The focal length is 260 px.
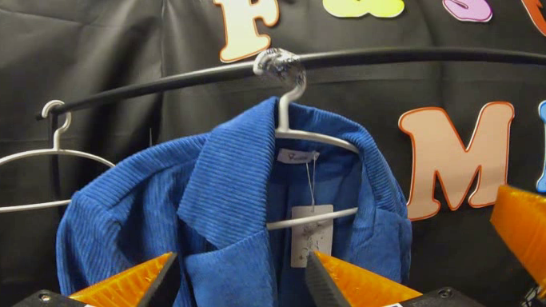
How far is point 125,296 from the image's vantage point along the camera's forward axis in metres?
0.081

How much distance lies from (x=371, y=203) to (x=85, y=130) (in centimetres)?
65.4

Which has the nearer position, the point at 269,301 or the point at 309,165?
the point at 269,301

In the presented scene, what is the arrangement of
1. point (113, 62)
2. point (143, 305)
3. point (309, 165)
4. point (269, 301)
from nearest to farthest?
1. point (143, 305)
2. point (269, 301)
3. point (309, 165)
4. point (113, 62)

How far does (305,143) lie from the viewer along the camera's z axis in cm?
26.0

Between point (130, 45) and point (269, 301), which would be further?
point (130, 45)

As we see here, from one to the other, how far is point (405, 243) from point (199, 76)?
0.316 metres

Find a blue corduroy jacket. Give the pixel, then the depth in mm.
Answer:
(227,229), 172 mm

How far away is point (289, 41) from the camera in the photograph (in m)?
0.630

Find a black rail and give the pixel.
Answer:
(436, 55)

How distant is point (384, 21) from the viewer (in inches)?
21.46

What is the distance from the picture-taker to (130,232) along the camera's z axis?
0.503 feet

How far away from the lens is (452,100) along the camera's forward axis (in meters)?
0.500

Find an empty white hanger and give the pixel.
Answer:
[28, 174]

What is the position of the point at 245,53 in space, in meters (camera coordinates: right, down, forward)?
(-0.074, -0.324, 0.672)

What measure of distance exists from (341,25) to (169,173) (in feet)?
2.061

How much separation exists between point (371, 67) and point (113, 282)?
25.34 inches

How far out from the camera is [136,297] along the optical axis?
0.082 m

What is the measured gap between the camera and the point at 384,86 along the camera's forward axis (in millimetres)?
551

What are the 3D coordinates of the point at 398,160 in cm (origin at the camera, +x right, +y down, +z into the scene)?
(29.3, 2.2, 54.5)
